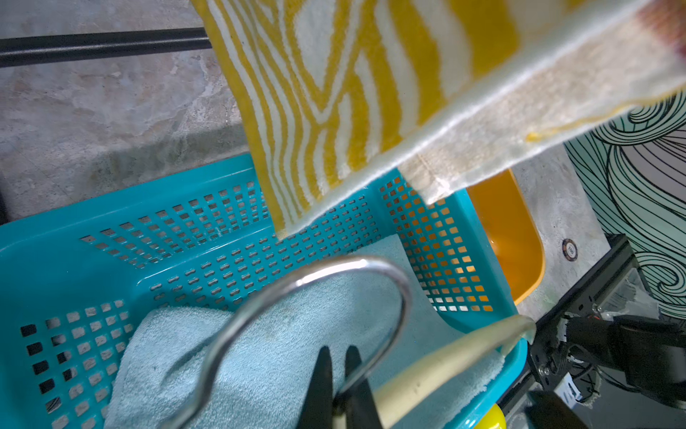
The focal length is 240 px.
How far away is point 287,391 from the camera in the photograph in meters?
0.211

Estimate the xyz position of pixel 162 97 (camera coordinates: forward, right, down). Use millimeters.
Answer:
(264, -194, -125)

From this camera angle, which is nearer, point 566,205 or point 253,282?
point 253,282

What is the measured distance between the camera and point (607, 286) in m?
0.471

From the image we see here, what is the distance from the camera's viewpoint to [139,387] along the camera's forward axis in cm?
18.6

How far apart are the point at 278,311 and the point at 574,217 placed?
1.968 ft

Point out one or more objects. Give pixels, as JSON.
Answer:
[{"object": "hanger", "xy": [446, 356]}]

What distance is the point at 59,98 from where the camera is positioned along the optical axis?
0.233m

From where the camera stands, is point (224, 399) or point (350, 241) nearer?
point (224, 399)

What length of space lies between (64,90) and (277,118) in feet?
0.904

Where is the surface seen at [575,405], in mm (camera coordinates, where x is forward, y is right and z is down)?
(384, 380, 280)

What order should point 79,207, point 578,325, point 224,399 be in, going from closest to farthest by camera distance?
point 79,207 < point 224,399 < point 578,325

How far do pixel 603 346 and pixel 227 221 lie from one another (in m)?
0.528

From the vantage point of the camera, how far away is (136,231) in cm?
17.4

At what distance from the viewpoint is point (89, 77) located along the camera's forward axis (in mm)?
245

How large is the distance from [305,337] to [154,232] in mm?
153

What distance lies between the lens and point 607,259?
0.502 m

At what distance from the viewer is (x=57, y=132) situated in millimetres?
228
